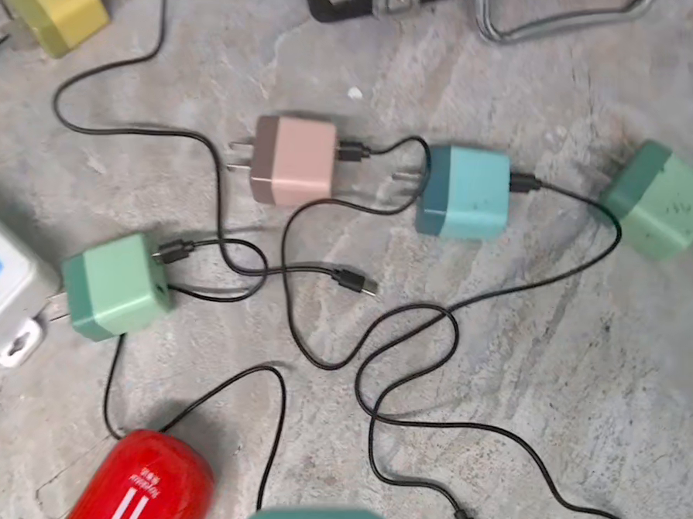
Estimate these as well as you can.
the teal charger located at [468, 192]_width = 44 mm
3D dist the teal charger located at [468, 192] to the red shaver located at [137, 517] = 219 mm
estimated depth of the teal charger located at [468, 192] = 273 mm
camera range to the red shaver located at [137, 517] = 233 mm
